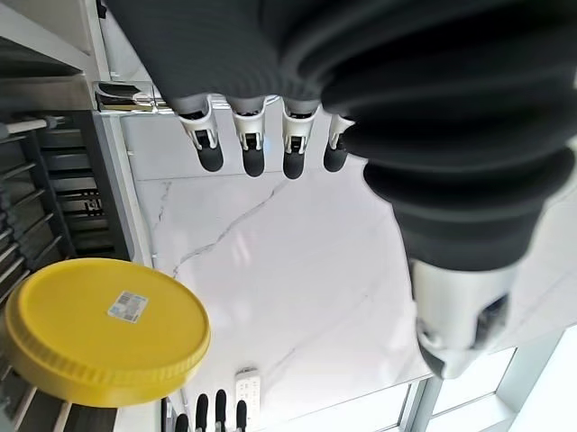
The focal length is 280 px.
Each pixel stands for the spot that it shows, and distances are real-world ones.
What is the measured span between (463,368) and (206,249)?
57.1 centimetres

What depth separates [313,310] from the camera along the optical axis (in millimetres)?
777

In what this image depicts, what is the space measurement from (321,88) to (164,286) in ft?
1.13

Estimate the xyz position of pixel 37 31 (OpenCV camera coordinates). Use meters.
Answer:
(-0.188, -0.149, 0.209)

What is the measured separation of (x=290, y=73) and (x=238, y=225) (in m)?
0.56

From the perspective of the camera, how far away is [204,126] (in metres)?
0.14

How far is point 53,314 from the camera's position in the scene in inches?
9.42

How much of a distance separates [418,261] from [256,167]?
0.402ft

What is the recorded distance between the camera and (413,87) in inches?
1.96

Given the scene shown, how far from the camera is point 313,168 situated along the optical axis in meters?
0.62

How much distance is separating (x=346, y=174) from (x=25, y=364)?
59.8 cm

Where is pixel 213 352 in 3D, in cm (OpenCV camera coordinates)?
(-19.6, 30.8, 71.6)

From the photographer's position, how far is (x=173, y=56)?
0.218 ft

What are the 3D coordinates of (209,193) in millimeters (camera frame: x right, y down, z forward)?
(-164, -74, 570)

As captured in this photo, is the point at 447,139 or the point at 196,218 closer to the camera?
the point at 447,139

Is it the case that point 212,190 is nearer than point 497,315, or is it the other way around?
point 497,315

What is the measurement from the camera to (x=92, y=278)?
0.996ft

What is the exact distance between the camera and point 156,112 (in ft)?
1.24

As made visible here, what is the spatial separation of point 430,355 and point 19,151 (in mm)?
421

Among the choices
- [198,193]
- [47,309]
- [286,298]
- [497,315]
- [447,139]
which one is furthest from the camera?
[286,298]

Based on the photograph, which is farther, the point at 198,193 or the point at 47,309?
the point at 198,193

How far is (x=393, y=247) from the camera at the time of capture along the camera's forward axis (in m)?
0.79

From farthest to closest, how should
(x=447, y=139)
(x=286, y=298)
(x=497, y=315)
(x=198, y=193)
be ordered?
(x=286, y=298), (x=198, y=193), (x=497, y=315), (x=447, y=139)
